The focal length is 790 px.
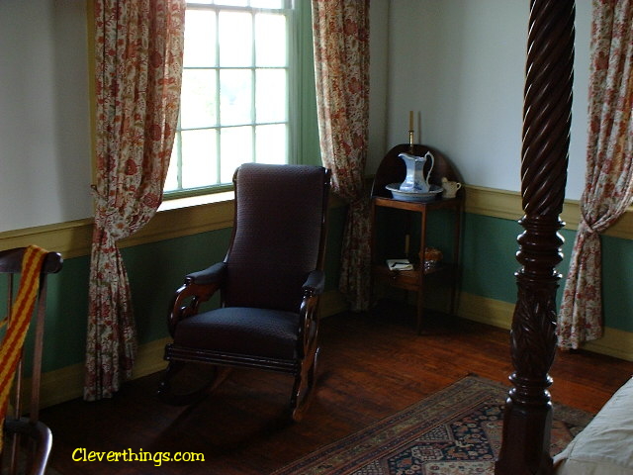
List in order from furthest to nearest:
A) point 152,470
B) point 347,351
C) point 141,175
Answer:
point 347,351, point 141,175, point 152,470

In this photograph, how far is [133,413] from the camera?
12.0ft

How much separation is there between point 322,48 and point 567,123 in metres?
2.91

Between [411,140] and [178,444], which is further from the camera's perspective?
[411,140]

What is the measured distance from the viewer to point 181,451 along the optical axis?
10.8ft

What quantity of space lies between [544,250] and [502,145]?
117 inches

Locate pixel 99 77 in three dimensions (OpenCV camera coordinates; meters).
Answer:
(-0.97, -0.71, 3.54)

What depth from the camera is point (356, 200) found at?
16.5ft

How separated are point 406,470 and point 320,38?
256 centimetres

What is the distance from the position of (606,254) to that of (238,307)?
2.07m

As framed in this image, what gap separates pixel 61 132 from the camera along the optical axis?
3613 millimetres

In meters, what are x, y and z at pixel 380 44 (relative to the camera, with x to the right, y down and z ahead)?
(0.42, -1.27, 5.18)

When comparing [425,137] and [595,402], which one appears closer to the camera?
[595,402]

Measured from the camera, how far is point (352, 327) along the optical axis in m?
4.91

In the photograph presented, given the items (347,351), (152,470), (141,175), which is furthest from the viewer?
(347,351)

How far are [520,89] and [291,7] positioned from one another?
143 centimetres

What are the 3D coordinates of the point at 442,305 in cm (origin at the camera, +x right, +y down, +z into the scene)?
(83, 45, 522)

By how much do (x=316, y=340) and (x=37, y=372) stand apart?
198cm

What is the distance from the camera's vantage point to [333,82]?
4.69 metres

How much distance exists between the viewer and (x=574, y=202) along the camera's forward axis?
14.7ft

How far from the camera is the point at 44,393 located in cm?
367

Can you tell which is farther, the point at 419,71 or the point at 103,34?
the point at 419,71

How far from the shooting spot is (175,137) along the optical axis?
13.5ft
